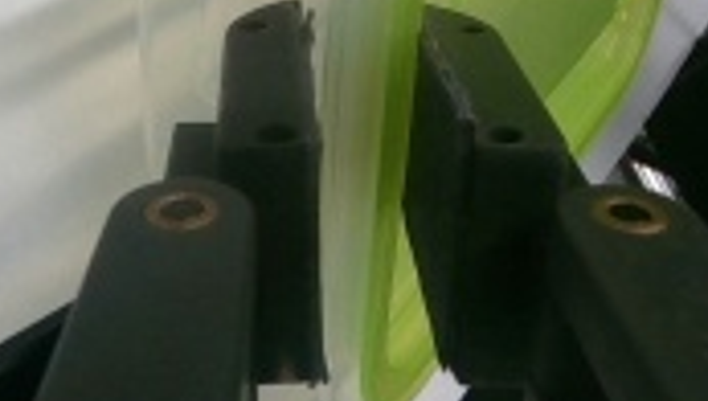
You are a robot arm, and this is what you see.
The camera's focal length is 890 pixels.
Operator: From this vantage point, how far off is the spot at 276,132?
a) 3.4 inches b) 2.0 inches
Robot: a
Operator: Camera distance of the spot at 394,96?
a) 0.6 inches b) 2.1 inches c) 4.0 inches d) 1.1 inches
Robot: c
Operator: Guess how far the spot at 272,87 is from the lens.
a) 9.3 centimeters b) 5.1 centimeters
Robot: a
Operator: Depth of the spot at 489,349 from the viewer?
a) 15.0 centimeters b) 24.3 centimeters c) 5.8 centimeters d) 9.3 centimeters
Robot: d
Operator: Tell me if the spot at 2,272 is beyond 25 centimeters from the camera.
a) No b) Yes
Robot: a
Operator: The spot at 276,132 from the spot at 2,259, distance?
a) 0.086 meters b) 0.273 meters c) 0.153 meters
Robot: a
